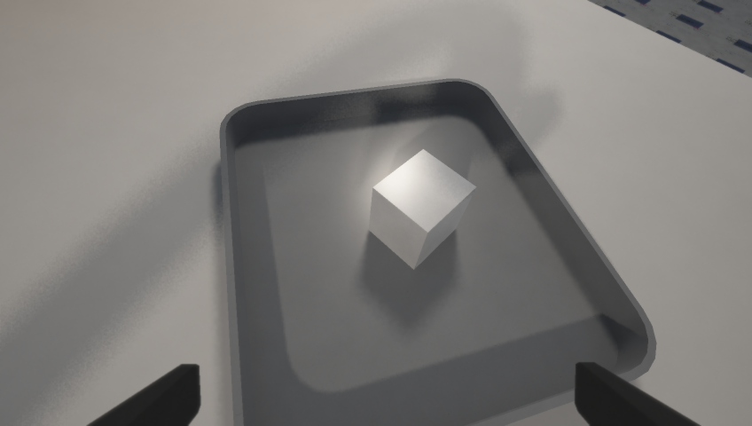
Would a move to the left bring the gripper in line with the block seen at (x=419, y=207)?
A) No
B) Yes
A) No
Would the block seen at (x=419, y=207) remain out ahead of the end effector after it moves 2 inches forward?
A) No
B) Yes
B) Yes
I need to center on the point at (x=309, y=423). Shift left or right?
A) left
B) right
A) left
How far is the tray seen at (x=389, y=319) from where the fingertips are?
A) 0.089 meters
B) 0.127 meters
B) 0.127 meters
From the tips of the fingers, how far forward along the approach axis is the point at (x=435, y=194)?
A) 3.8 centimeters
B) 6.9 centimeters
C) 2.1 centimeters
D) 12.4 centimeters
D) 12.4 centimeters
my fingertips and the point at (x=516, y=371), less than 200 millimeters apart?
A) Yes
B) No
A) Yes
